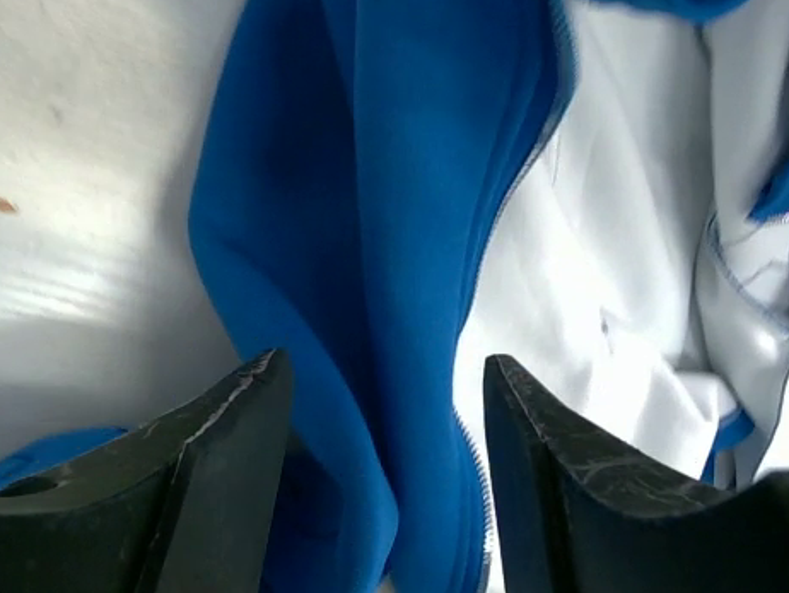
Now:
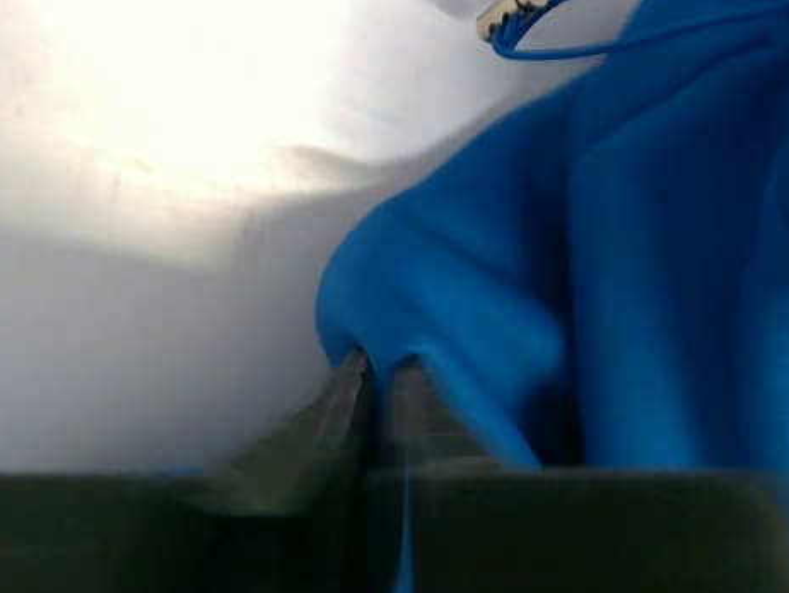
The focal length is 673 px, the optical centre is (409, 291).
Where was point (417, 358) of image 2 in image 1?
moved
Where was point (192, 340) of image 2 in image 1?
out of view
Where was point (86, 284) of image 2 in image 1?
out of view
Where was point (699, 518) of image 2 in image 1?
on the gripper
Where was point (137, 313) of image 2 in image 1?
out of view
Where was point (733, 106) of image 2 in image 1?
out of view
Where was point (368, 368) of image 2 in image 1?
on the gripper
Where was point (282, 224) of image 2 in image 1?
out of view
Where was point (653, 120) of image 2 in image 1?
out of view
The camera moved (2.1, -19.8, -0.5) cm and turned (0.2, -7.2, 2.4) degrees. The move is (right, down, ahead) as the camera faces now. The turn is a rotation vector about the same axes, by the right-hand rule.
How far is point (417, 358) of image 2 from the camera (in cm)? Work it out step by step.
Same point in image 1: it moved, so can't triangulate
Depth ~ 14.2 cm
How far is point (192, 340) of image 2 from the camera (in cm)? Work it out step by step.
Same point in image 1: out of view, so can't triangulate
Depth ~ 18.6 cm
